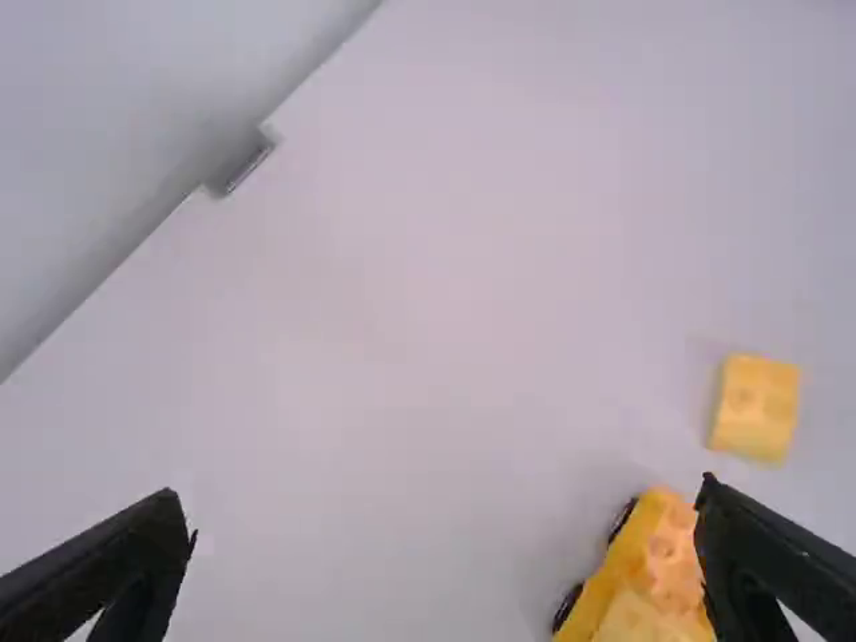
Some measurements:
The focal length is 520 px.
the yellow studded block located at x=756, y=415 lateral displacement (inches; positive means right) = 6.0
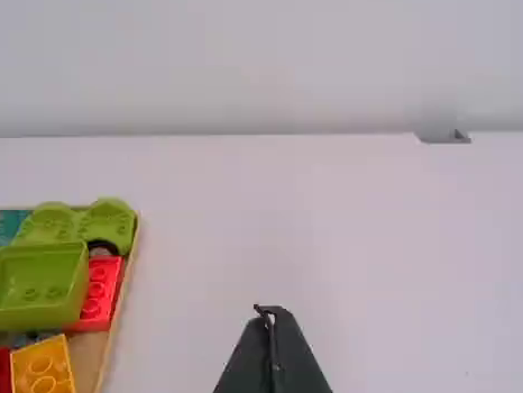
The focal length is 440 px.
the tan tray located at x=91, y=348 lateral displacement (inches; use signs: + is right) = -4.8
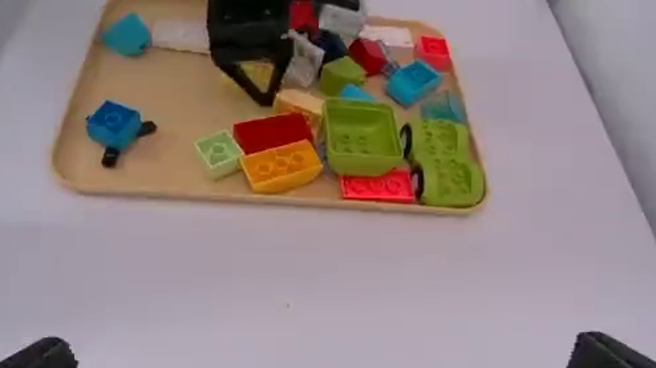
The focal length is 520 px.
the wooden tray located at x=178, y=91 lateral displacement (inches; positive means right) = -5.4
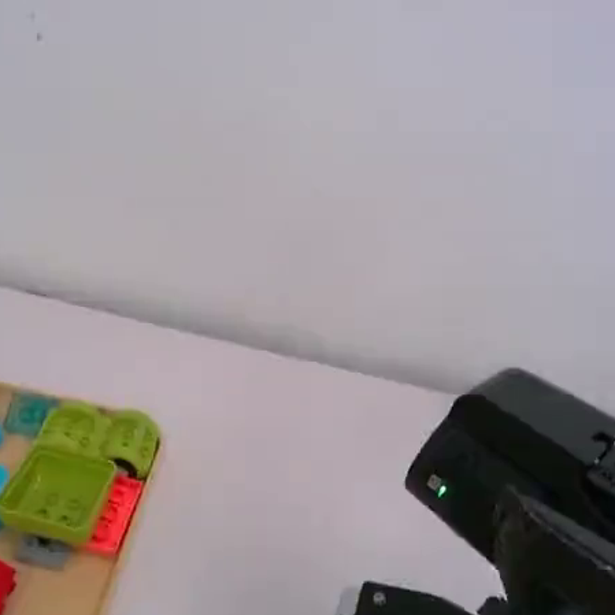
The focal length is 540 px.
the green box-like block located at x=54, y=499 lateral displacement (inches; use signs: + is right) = -5.1
